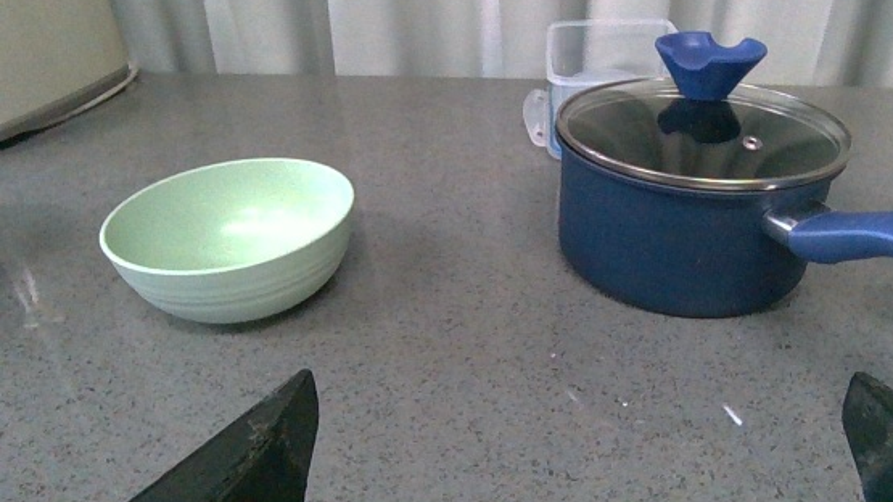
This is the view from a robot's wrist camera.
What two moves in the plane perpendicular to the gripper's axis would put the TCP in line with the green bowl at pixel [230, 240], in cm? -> left 19.7 / down 13.9
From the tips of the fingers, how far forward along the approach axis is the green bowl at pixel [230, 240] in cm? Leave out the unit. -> 28.9
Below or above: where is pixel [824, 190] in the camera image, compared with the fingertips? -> above
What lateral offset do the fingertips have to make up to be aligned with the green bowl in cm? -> left 19.7
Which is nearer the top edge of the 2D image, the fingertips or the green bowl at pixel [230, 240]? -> the green bowl at pixel [230, 240]
